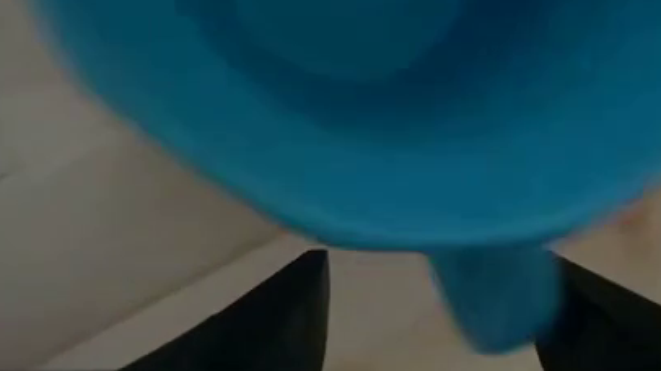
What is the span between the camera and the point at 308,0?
0.466ft

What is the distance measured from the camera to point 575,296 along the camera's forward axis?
0.08 m

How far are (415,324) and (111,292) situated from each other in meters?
0.10

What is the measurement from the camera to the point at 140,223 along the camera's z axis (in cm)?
15.8

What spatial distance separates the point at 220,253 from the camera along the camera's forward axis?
0.16 m

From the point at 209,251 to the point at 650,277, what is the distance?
156 millimetres

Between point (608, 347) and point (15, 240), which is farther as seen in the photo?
point (15, 240)

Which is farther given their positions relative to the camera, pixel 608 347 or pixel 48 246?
pixel 48 246

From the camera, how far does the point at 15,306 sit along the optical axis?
0.528 ft

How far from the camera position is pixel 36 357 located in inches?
6.54

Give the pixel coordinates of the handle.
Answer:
(497, 313)

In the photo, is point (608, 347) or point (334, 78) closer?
point (608, 347)

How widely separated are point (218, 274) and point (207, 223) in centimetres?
1.7

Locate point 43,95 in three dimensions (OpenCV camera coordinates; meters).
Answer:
(-0.074, -0.024, 0.145)

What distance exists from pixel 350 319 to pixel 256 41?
9.2cm

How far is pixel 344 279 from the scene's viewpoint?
6.67 inches

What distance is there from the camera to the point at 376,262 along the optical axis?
0.17 m

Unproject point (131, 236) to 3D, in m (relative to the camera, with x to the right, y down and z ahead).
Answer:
(-0.057, 0.015, 0.158)
